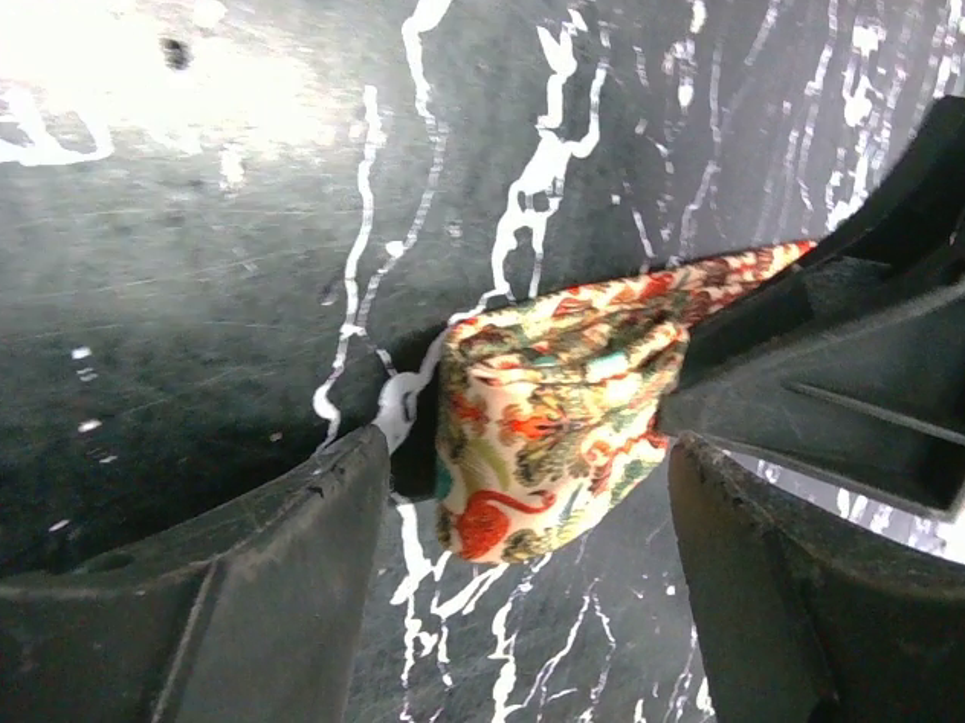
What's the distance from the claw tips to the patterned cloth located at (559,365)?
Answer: 2 cm
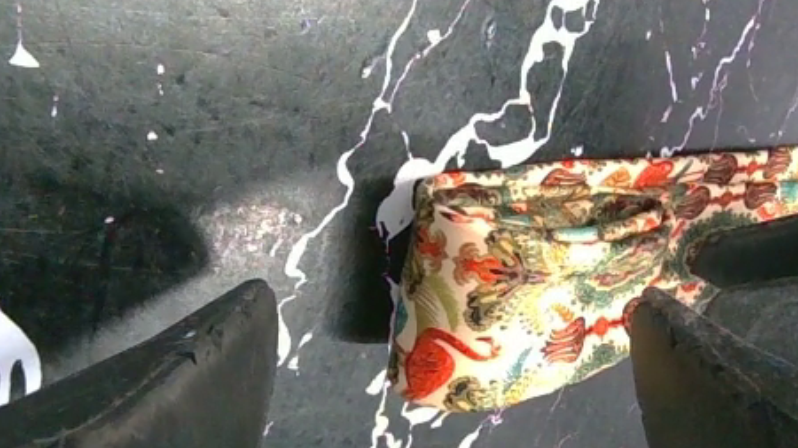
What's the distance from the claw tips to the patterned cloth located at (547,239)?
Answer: 3 cm
